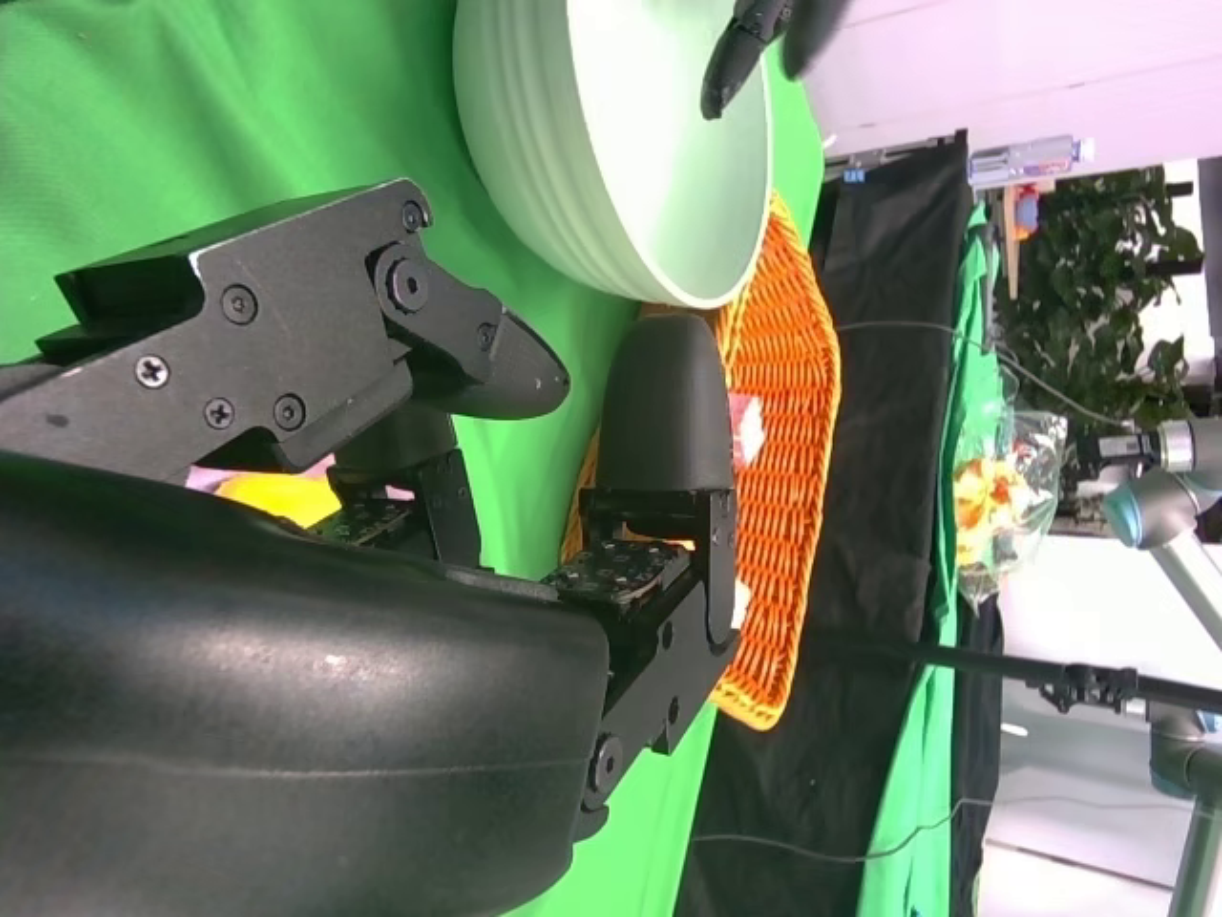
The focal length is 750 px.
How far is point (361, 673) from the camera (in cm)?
7.2
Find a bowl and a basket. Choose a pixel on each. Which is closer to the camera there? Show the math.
Bowl: pixel (573, 155), depth ~ 25.6 cm
Basket: pixel (783, 442), depth ~ 54.1 cm
Depths: 25.6 < 54.1
Answer: bowl
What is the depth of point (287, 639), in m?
0.067
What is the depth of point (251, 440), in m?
0.097
